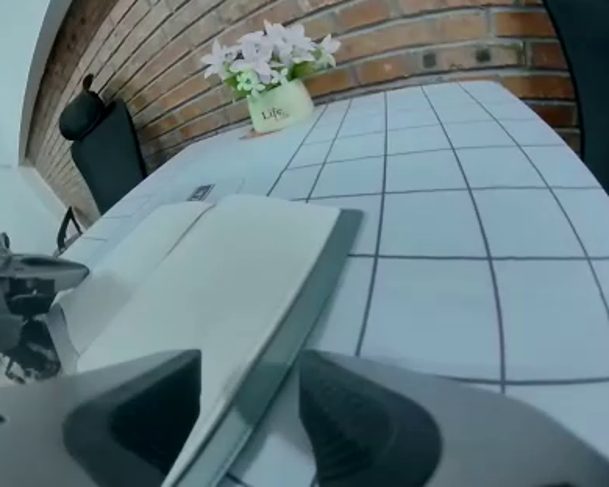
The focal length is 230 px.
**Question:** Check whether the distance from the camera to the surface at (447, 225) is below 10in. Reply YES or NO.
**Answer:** YES

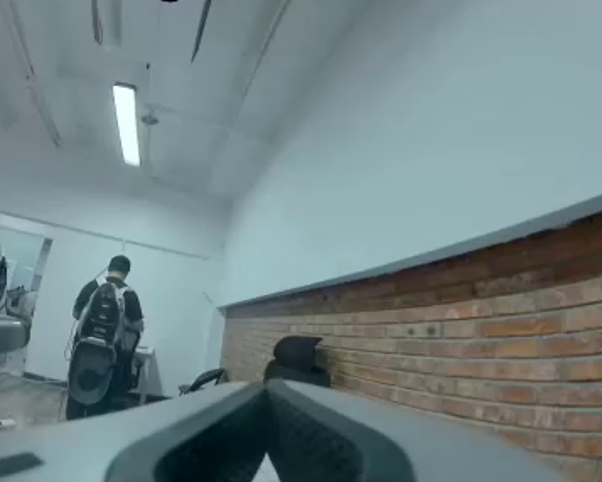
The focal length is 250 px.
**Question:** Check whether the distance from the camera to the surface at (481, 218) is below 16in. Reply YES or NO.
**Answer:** NO

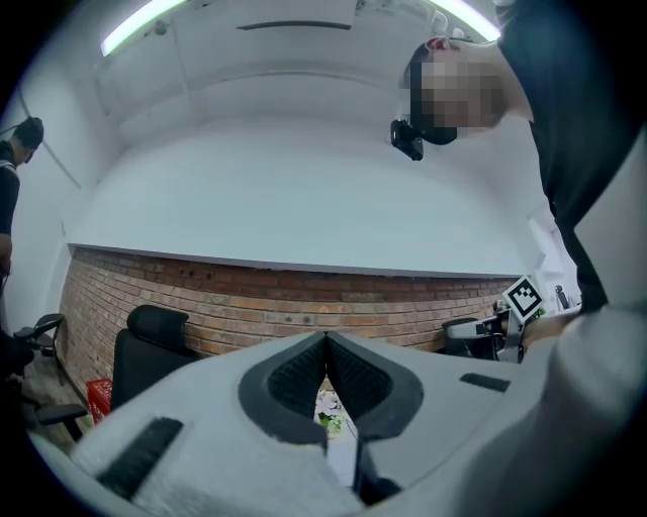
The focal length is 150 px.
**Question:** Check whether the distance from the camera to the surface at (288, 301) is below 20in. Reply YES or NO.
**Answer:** NO

